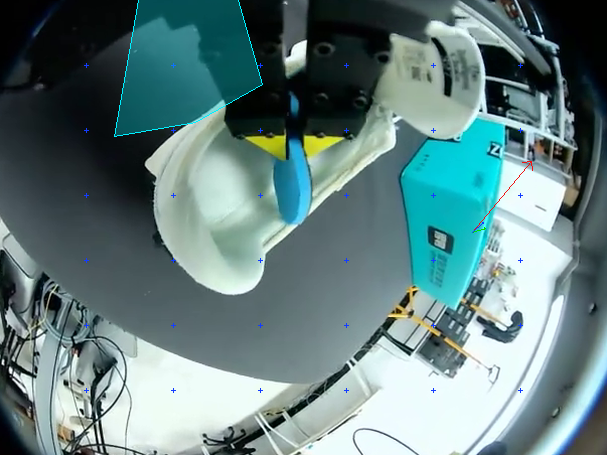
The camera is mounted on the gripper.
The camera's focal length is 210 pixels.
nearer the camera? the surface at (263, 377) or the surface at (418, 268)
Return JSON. {"estimate": "surface at (263, 377)"}
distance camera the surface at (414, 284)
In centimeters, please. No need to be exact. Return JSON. {"estimate_cm": 55}
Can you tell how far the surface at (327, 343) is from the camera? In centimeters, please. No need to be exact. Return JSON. {"estimate_cm": 39}
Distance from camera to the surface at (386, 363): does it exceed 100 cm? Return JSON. {"estimate": true}
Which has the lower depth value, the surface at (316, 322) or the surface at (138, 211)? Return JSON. {"estimate": "surface at (138, 211)"}
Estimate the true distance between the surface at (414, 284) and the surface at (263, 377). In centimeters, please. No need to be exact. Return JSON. {"estimate_cm": 48}
